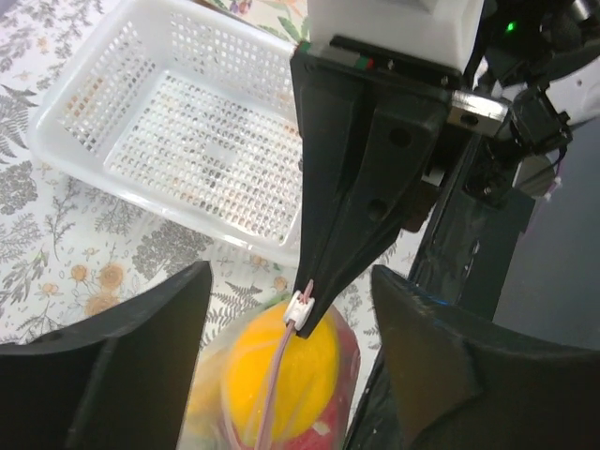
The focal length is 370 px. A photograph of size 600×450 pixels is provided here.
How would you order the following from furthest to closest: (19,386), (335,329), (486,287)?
(486,287) → (335,329) → (19,386)

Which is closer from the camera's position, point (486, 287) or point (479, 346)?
point (479, 346)

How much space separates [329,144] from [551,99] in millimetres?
444

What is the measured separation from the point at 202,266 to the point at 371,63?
0.321 ft

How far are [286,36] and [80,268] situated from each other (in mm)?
462

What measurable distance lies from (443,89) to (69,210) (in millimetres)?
485

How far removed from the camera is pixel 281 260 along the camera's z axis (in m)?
0.438

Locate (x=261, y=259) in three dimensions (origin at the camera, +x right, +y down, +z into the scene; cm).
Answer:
(-4.2, 4.1, 48.8)

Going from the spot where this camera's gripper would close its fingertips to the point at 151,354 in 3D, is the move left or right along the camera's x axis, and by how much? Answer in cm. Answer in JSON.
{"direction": "left", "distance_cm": 3.4}

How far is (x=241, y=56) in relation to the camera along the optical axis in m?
0.458

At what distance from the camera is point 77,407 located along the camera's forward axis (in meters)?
0.061

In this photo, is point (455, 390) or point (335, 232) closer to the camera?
point (455, 390)

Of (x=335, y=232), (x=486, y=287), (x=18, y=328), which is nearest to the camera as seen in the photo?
(x=335, y=232)

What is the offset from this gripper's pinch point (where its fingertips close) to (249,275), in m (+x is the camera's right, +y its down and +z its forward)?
(-0.054, 0.043, 0.332)

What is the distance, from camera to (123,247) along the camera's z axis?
468 millimetres

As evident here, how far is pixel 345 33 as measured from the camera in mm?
131

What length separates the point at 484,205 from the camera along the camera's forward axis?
559 mm

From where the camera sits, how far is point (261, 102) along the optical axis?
1.715ft

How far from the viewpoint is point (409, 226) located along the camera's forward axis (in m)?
0.200

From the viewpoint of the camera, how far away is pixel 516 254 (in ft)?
1.793

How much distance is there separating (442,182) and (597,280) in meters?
0.562

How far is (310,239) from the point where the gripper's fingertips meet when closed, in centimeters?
2.3

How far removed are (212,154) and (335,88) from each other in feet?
1.355

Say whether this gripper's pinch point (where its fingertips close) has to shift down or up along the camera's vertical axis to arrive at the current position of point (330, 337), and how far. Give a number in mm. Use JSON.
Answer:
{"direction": "down", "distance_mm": 45}

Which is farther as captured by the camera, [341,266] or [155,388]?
[341,266]

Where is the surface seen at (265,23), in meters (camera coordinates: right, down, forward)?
(-0.043, -0.331, 0.591)

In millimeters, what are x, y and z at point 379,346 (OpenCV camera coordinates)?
(113, 154, 478)
